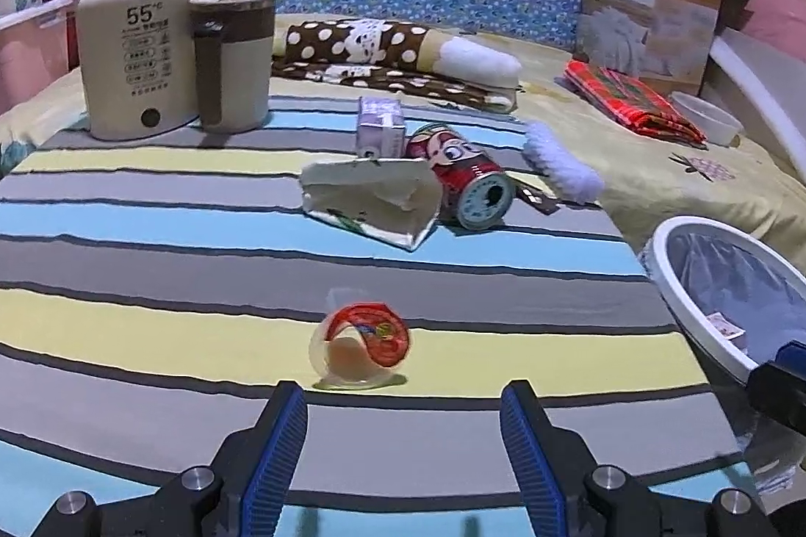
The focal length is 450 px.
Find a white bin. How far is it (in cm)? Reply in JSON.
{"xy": [735, 301], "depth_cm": 41.1}
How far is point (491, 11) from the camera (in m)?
1.351
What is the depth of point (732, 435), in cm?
20.3
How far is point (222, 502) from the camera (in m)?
0.070
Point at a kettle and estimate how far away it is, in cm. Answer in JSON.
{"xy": [148, 59], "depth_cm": 34.3}
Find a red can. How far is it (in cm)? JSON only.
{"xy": [470, 183], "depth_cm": 29.7}
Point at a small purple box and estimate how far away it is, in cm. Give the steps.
Location: (380, 125)
Opposite edges: (356, 126), (406, 129)
Span in pixels = √((406 − 356)² + (129 − 126)²) = 50 px
Real span ≈ 3.8 cm
Depth = focal length × real span / span in pixels = 450 × 3.8 / 50 = 34.2 cm
